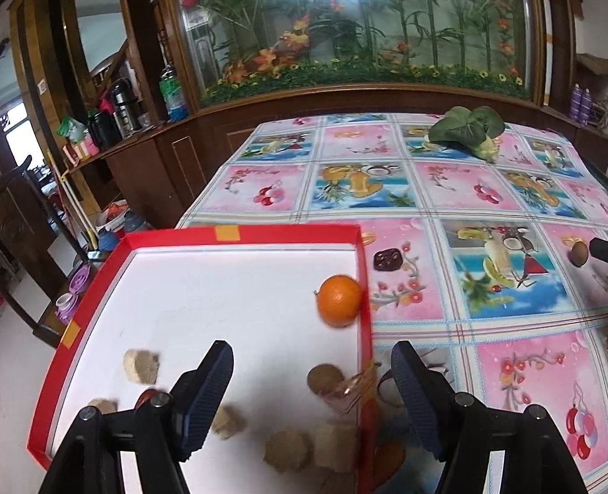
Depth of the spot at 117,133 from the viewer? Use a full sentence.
Measured from the camera, the spot at 117,133 is 123.4cm away.

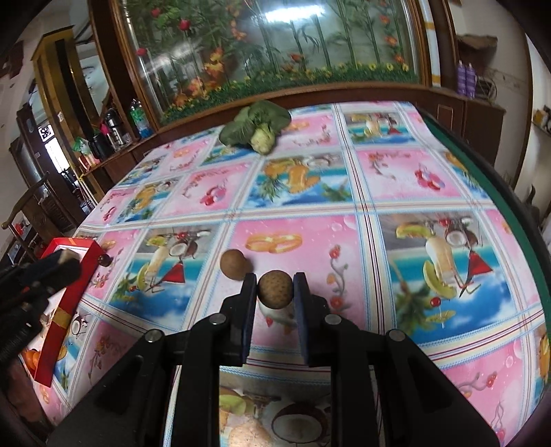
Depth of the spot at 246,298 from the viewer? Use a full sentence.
Measured from the camera, the spot at 246,298 is 9.5cm away.

